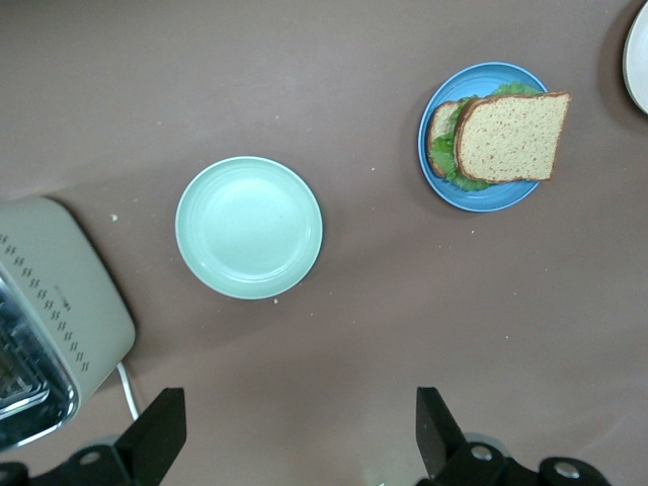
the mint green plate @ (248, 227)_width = 19.8 centimeters
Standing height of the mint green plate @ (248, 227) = 1.9 centimeters
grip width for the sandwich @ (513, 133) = 11.6 centimeters
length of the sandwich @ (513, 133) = 16.8 centimeters
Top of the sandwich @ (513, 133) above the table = 7.2 centimeters
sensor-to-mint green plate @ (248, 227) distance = 55.2 centimeters
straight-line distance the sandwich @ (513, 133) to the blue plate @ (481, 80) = 9.4 centimeters
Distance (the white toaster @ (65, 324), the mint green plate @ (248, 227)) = 24.5 centimeters
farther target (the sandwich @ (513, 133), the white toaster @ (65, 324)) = the sandwich
